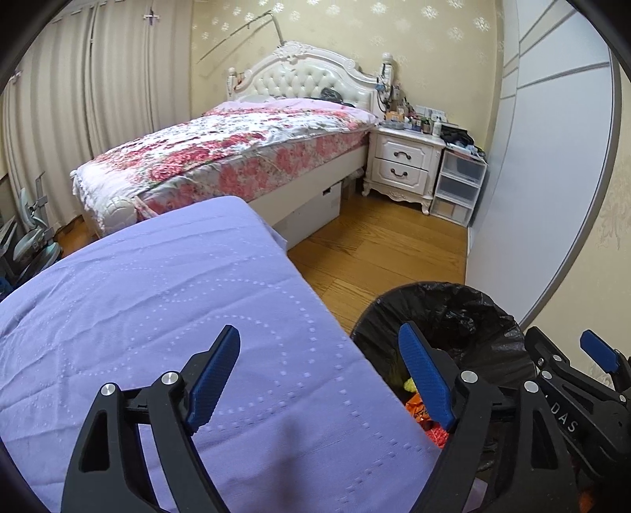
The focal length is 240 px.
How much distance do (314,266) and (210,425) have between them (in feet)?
3.54

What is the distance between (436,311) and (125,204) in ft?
2.12

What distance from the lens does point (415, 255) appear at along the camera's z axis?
4.206ft

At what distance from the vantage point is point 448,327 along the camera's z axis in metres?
0.33

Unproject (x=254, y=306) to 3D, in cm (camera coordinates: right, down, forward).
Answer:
(-5.6, 3.5, 20.2)

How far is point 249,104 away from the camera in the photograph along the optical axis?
1.77m

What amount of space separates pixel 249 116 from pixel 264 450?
184.4 cm

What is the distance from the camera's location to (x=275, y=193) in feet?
3.12

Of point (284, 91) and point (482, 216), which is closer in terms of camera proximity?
point (482, 216)

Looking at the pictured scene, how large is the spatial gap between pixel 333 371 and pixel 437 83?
212.7 centimetres

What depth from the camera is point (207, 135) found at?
2.786 feet

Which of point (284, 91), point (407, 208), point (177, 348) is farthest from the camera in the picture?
point (284, 91)

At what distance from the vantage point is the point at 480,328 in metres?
0.31

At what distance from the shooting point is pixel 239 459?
0.11 metres

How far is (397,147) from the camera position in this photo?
146.4cm

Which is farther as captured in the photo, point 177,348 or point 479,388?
point 177,348

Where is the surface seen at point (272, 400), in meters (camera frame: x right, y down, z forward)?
(-0.031, 0.090, 0.140)
